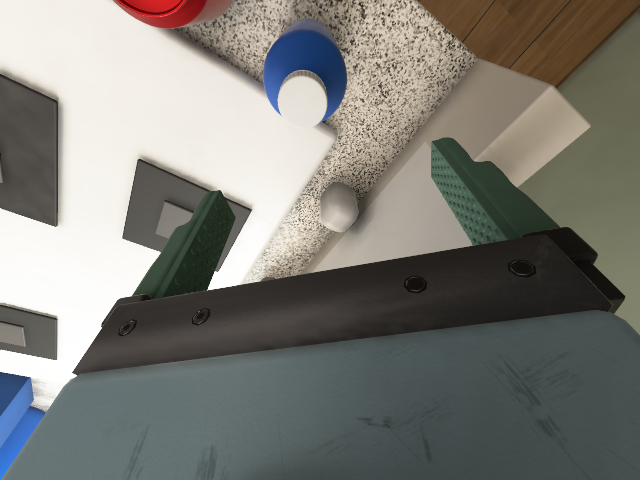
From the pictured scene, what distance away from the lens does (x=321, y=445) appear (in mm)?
41

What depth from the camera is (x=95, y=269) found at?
0.573m

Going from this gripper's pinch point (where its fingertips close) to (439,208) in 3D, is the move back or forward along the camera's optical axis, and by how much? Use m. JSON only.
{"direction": "forward", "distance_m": 0.161}

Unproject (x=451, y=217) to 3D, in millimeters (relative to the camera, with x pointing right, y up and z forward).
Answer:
(136, 23, 289)

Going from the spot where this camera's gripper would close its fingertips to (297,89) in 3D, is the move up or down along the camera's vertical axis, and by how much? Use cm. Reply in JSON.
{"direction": "up", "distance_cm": 6.8}

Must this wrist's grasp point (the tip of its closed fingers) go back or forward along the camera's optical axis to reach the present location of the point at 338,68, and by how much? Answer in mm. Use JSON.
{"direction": "forward", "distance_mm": 72}

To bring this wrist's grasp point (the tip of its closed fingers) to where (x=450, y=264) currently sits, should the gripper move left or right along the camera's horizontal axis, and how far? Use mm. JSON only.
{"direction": "right", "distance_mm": 26}

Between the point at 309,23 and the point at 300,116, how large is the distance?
0.139m

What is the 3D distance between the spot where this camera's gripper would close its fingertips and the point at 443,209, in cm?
20.4

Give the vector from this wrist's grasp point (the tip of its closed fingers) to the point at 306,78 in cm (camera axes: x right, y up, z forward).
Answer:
(-1.1, 7.3, 2.9)

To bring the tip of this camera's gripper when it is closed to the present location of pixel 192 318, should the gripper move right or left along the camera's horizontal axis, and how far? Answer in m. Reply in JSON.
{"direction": "left", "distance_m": 0.033}

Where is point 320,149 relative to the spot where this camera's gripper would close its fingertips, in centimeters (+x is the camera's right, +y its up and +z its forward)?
(-0.1, 10.3, 26.3)

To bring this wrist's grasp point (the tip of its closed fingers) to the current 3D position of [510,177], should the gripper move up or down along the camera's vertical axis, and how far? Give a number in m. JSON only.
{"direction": "up", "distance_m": 0.038}

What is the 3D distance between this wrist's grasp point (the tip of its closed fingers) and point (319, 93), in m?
0.075

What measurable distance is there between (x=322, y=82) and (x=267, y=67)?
0.198 ft

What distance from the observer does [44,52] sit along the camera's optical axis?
13.01 inches

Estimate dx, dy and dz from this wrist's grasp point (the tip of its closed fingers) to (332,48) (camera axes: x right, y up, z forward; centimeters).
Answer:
(0.8, 11.8, 6.7)

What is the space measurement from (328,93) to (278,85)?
0.039m

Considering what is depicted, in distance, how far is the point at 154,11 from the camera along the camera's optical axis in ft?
0.748

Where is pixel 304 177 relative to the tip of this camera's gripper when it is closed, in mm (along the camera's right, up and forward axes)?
(-27, 69, 293)
